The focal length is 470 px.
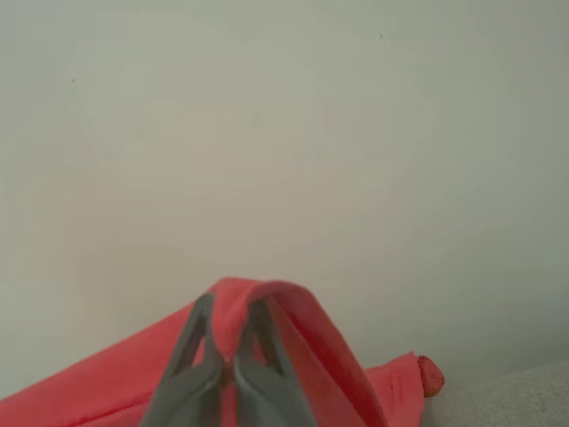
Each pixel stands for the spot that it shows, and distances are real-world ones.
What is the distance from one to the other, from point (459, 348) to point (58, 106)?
1.196ft

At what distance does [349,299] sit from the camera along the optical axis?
37.6 cm

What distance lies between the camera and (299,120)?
329 millimetres

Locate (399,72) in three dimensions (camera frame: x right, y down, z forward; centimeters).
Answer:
(7.1, -8.6, 31.3)

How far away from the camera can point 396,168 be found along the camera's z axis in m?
0.335

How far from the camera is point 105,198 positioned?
36.6cm

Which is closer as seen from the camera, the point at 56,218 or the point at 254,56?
the point at 254,56

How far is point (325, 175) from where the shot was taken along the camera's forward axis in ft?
1.123

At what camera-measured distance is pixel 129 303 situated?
0.403 m

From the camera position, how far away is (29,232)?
38.5cm

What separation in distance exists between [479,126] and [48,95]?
298 mm

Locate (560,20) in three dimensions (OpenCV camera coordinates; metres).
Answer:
(0.156, -0.108, 0.295)

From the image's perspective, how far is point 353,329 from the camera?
38.7cm

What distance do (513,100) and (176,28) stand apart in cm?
21.7

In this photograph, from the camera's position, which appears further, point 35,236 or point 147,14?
point 35,236

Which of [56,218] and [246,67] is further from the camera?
[56,218]

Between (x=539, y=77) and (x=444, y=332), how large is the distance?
19.2cm

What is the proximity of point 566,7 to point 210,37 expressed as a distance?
20.8 centimetres

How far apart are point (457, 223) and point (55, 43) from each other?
12.06 inches

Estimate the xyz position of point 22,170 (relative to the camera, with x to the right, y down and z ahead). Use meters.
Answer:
(-0.209, -0.036, 0.364)

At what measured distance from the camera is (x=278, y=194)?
35.1 cm
